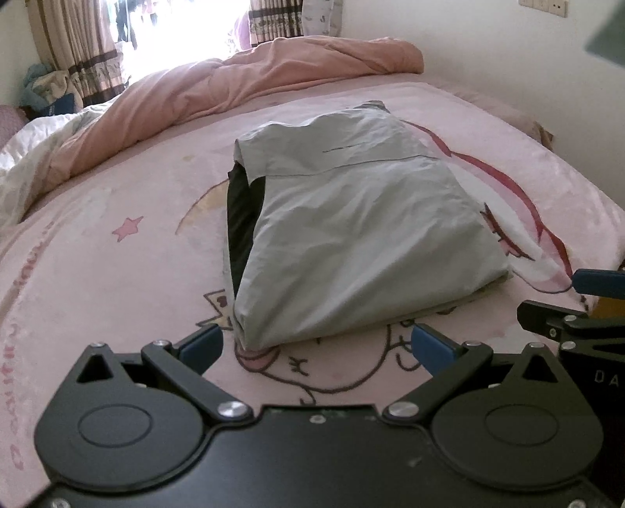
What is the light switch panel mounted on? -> the white wall
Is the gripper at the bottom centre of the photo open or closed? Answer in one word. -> open
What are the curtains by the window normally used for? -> blocking light and giving privacy
So is point column 78, row 161 further from the camera than 30 centimeters, would you say? (yes/no) -> yes
depth from camera for the pink bed blanket at column 118, row 274
In cm, please. No need to be exact. -> approximately 24 centimeters
